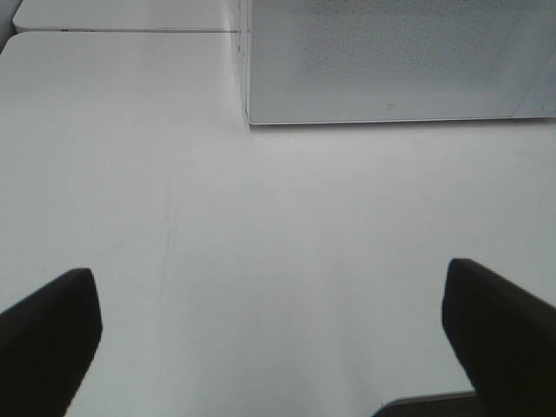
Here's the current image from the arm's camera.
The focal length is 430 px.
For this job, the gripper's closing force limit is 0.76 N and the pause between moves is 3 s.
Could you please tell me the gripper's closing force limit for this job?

The gripper's closing force limit is 0.76 N.

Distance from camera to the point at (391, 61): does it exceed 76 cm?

No

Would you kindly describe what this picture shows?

A wide, pale, smooth surface fills most of the view, with a grey panel at the top and dark, blurry gripper fingers at the lower left and right edges.

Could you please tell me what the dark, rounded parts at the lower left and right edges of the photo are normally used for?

Gripping and holding objects.

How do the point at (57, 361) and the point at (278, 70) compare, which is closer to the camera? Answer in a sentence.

The point at (57, 361) is nearer the lens.

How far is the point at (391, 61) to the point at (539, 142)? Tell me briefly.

Estimated: 24.0 cm.

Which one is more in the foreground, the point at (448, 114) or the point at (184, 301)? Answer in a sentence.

The point at (184, 301) is closer to the camera.

